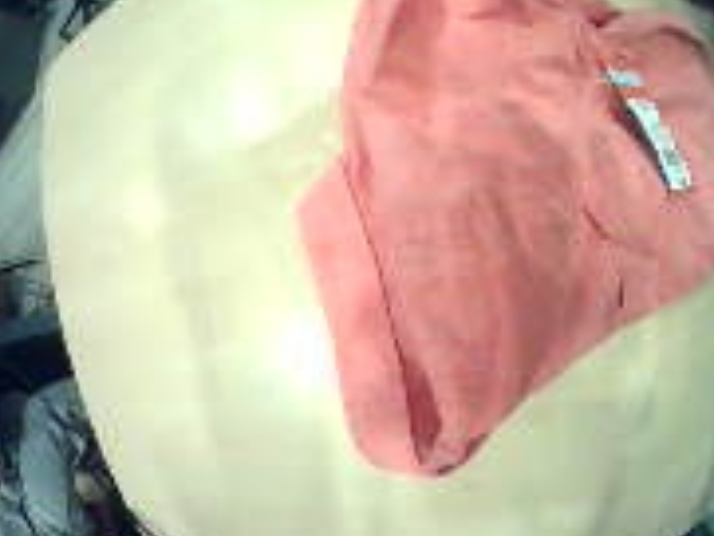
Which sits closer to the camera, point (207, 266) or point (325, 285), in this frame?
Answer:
Point (325, 285)
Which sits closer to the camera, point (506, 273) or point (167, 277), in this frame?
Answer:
Point (506, 273)
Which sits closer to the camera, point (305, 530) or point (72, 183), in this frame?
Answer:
Point (305, 530)
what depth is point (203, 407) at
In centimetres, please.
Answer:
20.0 centimetres
